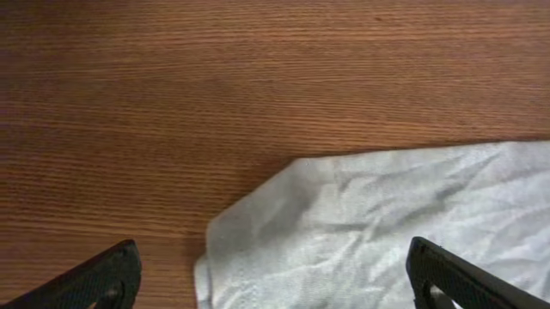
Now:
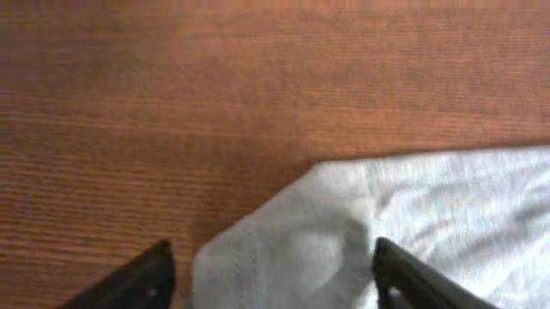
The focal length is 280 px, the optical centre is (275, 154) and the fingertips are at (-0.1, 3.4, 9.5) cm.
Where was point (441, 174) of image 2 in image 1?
[386, 166]
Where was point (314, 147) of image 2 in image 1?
[294, 146]
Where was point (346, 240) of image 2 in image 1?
[317, 215]
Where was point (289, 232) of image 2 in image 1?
[275, 208]
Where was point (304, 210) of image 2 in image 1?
[286, 193]
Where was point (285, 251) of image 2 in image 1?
[272, 221]
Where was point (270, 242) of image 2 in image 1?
[262, 215]
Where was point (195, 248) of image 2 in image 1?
[206, 221]
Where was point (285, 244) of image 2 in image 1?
[273, 216]
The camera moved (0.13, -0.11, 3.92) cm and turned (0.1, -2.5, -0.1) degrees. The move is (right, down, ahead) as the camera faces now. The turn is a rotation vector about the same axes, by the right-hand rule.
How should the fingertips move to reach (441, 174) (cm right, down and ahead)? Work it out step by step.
Same point in image 1: (386, 166)
Lens distortion: small
With the camera's turn undone = (386, 166) rotated by (-0.1, 2.5, 0.1) degrees = (400, 167)
Disparity in x = 400 - 441 = -41 px
Pixels from centre = 400 - 275 = 125 px
Depth = (focal length * move right - pixels from centre * move ahead) / disparity = (280 * 0.13 - 125 * 3.92) / (-41) = (36.4 - 490) / (-41) = -453.6 / (-41) = 11.1 cm
Right of the camera = (x - centre x) * depth / focal length = (441 - 275) * 11.1 / 280 = 6.6 cm
Down from the camera = (y - centre y) * depth / focal length = (174 - 154) * 11.1 / 280 = 0.8 cm
Offset = (right, down, depth) - fingertips = (6.6, 0.8, 11.1) - (-0.1, 3.4, 9.5) = (6.7, -2.6, 1.6) cm
Between the fingers? no
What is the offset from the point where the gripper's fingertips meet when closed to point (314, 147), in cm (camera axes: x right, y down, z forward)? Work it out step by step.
Same point in image 1: (294, 146)
Lens distortion: small
With the camera's turn undone = (294, 146) rotated by (-0.1, 2.5, 0.1) degrees = (306, 147)
Disparity in x = 306 - 314 = -8 px, too small to triangulate
Estimated depth ≈ 11.6 cm
Right of the camera = (x - centre x) * depth / focal length = (314 - 275) * 11.6 / 280 = 1.6 cm
Down from the camera = (y - centre y) * depth / focal length = (147 - 154) * 11.6 / 280 = -0.3 cm
Offset = (right, down, depth) - fingertips = (1.6, -0.3, 11.6) - (-0.1, 3.4, 9.5) = (1.7, -3.7, 2.1) cm
Between the fingers? no
